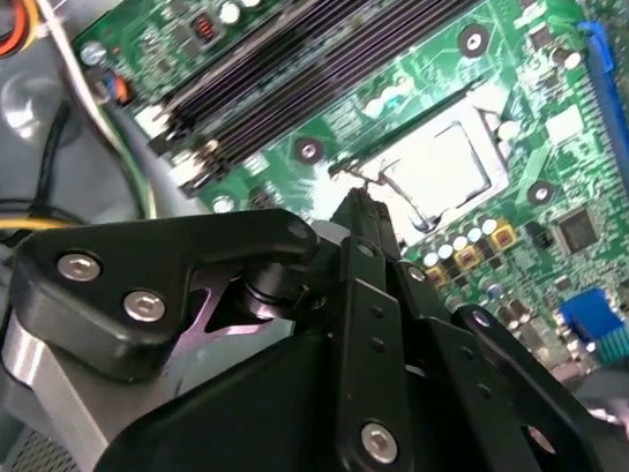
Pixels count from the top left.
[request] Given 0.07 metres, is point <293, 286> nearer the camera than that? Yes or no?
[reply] No
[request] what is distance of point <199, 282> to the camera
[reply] 0.092 metres
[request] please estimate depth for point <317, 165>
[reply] 0.192 metres
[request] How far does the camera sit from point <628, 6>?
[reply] 0.147 metres
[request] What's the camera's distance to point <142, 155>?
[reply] 0.192 metres
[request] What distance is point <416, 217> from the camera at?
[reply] 0.200 metres
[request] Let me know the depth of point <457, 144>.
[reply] 0.187 metres
